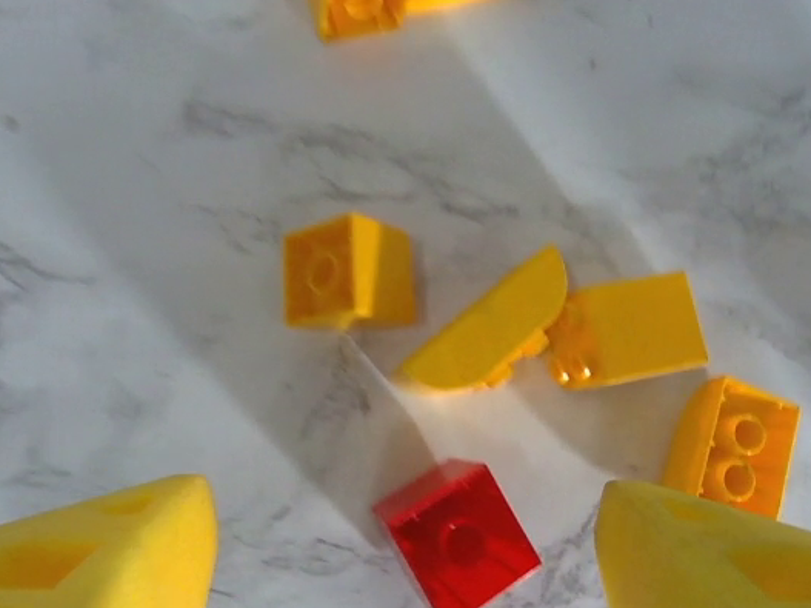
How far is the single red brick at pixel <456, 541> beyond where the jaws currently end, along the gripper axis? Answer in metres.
I'd say 0.043 m.

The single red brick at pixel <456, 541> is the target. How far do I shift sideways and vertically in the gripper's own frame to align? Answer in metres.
You'd move 0.013 m to the right and 0.058 m down.

